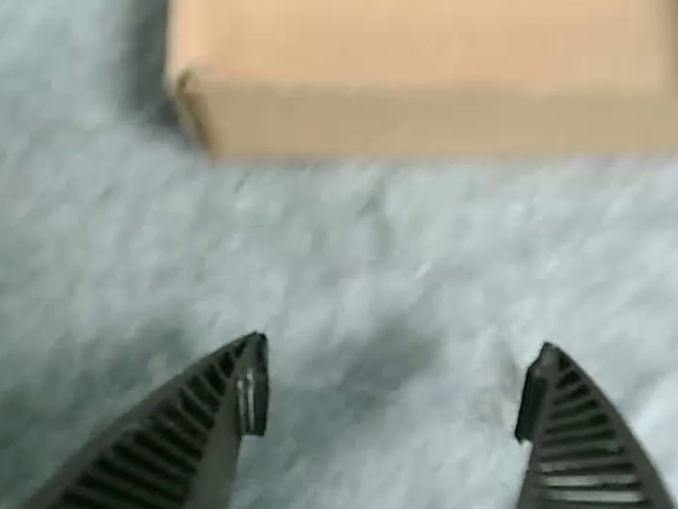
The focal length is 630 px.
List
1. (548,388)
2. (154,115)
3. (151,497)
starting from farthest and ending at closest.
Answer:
(154,115), (548,388), (151,497)

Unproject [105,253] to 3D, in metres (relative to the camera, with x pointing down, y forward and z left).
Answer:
(0.000, 0.151, 0.057)

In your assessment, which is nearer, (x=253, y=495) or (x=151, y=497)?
(x=151, y=497)

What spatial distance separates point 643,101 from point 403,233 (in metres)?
0.058

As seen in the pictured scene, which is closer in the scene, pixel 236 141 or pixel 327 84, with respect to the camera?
pixel 327 84

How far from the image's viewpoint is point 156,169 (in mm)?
157

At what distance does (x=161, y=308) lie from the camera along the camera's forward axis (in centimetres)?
14.8

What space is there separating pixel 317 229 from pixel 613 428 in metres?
0.080

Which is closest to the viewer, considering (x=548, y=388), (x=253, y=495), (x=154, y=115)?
(x=548, y=388)

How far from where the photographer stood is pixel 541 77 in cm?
16.6

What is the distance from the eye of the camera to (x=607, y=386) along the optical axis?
0.147 metres

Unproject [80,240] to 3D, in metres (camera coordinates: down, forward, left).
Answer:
(-0.003, 0.151, 0.063)

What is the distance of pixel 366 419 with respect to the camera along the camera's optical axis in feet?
0.469

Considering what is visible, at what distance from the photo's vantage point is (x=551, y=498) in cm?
8.6

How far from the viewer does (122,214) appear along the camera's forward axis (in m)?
0.153

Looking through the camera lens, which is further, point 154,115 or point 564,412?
point 154,115

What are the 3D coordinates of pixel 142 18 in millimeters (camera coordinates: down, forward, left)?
(-64, 168, 53)

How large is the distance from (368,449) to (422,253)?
47 millimetres

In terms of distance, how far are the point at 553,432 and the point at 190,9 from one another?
0.101 metres

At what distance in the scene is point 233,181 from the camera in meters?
0.156

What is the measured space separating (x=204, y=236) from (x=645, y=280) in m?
0.106

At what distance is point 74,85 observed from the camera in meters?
0.162
